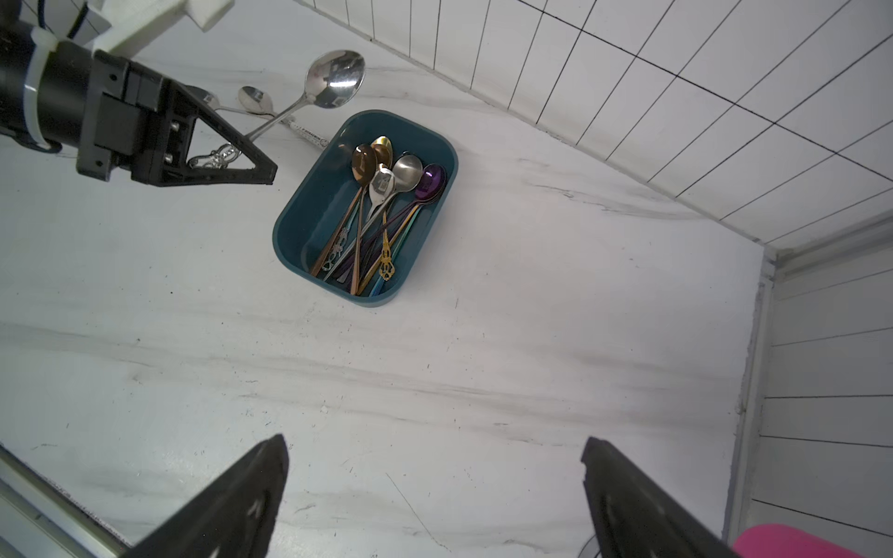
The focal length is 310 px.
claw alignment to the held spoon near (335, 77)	left 9 centimeters, up 11 centimeters
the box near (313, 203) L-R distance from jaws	left 16 centimeters
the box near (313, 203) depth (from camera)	41 centimeters
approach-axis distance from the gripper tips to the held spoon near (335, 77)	25 centimeters
